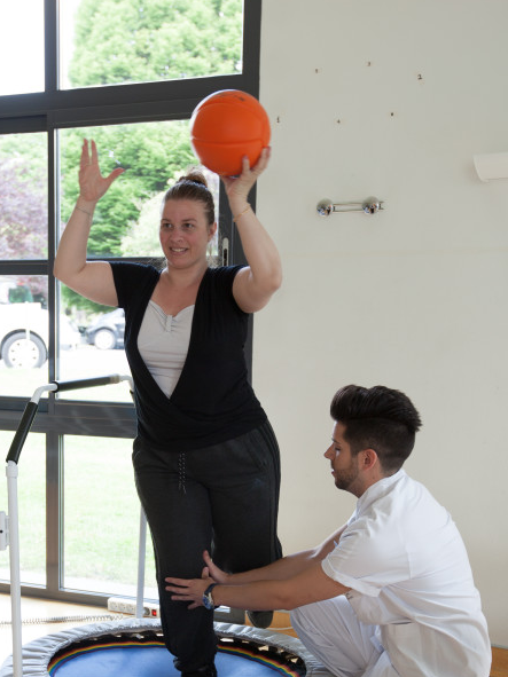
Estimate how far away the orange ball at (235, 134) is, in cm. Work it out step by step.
Edges: (230, 90), (230, 178)
Physical size ≈ 21.5 cm
Apparent size = 178 − 90 = 88 px
Focal length ≈ 880 px
Depth = focal length × physical size / apparent size = 880 × 21.5 / 88 = 215.0 cm
